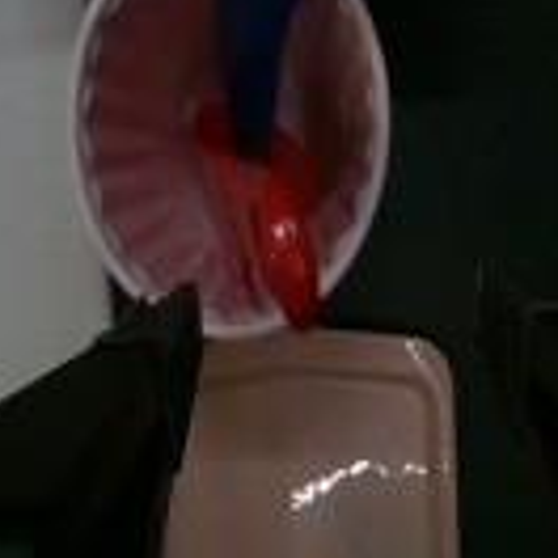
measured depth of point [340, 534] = 325 millimeters
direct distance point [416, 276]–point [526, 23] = 104 millimeters
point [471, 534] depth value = 324 millimeters
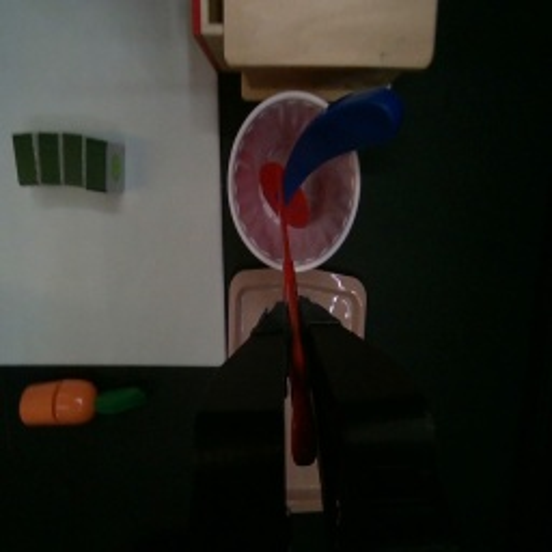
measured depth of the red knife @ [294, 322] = 122 millimeters
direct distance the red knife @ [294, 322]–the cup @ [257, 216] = 193 millimeters
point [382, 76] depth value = 273 millimeters
